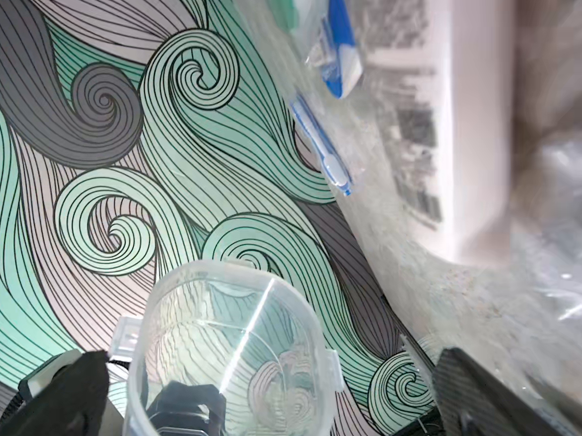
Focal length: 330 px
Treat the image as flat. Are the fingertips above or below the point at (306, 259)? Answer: below
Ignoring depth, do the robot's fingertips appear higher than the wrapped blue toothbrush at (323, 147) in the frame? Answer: no
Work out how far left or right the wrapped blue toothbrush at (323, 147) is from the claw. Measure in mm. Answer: 56mm to the right
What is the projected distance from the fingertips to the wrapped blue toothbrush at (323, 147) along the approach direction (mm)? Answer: 247mm
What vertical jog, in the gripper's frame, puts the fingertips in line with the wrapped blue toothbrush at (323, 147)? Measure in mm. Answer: 34mm down
